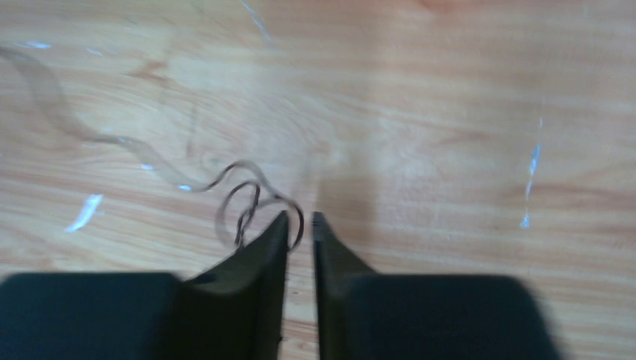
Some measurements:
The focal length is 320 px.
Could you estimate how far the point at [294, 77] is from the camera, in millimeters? ~176 mm
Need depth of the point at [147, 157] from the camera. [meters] ~0.193 m
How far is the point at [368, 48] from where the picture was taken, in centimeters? ~16.8 cm
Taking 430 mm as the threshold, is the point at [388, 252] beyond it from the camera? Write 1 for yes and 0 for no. 0
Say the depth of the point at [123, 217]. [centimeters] ~20.0 cm
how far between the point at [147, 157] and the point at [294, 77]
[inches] ~4.0 in
